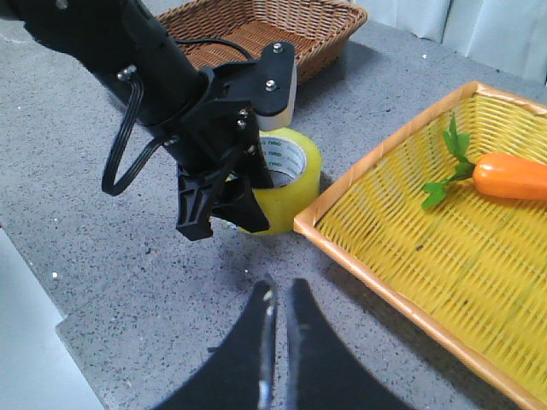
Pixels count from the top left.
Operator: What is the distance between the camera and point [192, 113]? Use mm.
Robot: ~273 mm
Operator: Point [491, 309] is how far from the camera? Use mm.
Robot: ~335 mm
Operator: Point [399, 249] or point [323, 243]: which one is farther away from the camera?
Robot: point [399, 249]
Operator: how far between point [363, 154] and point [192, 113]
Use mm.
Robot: ~260 mm
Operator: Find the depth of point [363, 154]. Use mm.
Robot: ~482 mm
